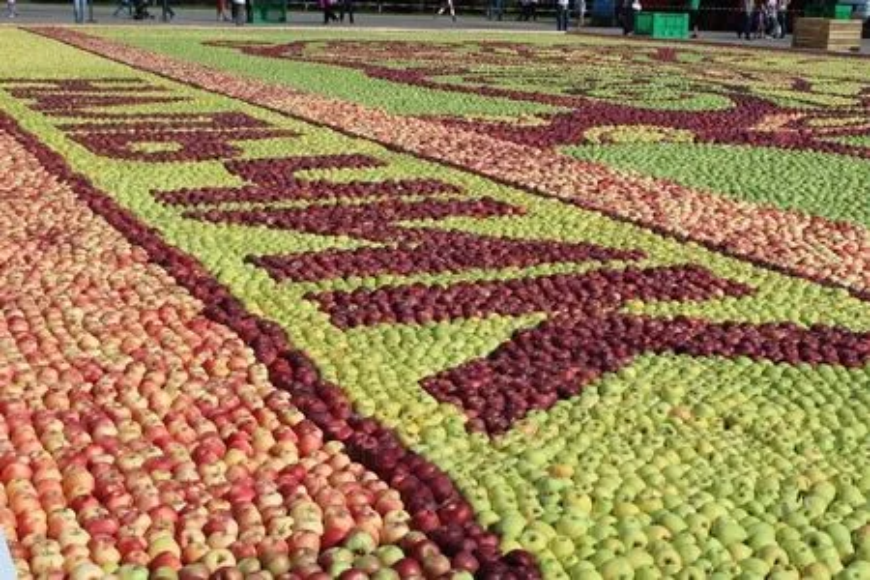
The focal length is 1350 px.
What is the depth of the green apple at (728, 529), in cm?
347.7
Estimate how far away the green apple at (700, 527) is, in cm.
350.8
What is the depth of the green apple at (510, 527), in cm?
345.3
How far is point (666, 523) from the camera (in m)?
3.52
